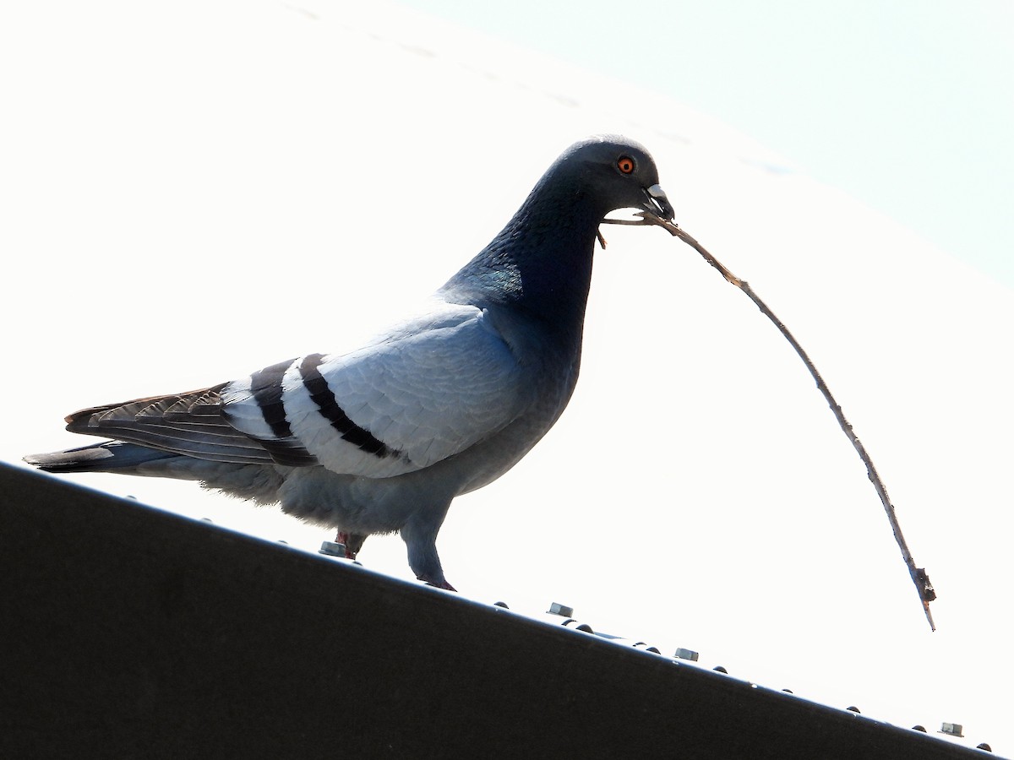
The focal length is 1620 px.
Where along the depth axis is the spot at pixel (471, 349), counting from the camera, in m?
I'd estimate 0.784m.
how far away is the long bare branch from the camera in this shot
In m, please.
The camera is 0.707m from the long bare branch.
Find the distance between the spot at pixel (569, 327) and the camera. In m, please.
Maybe 0.811m.
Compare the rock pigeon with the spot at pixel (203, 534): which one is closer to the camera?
The spot at pixel (203, 534) is closer.
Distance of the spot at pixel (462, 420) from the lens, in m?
Approximately 0.771m.
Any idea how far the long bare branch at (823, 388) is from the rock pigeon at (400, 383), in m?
Estimated: 0.204m.
